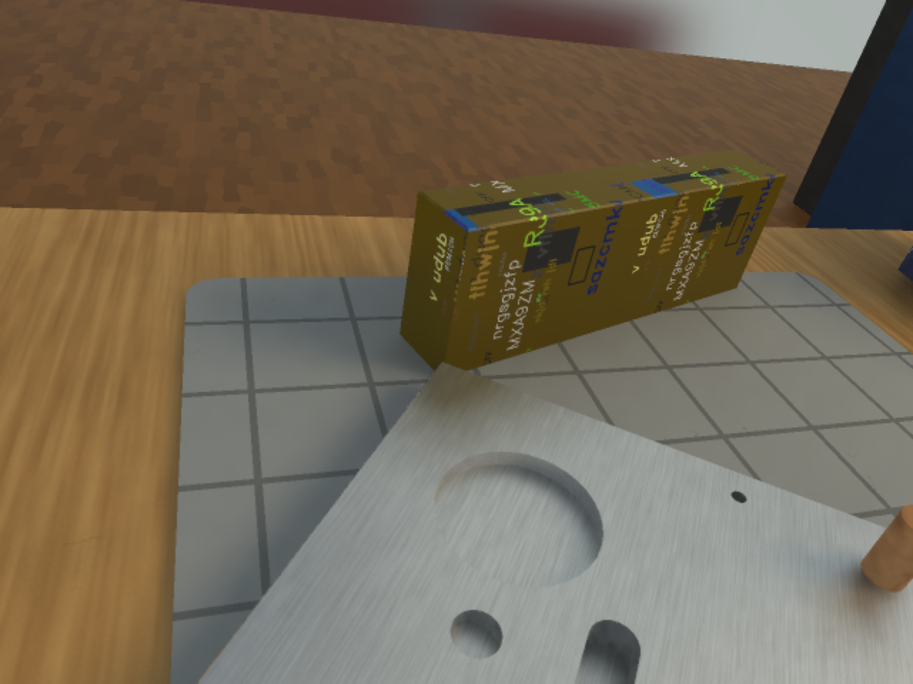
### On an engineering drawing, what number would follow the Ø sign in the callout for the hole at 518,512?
5.0 centimeters

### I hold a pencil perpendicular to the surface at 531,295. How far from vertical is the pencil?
90°

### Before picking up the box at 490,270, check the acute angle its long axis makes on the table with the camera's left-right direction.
34°

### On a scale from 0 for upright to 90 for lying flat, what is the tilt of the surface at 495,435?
90°

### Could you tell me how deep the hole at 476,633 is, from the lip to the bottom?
0.6 centimeters

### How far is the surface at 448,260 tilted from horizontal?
90°

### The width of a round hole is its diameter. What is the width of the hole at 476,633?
1.3 centimeters

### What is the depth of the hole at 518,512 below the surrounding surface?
0.6 centimeters

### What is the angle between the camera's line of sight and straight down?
55°

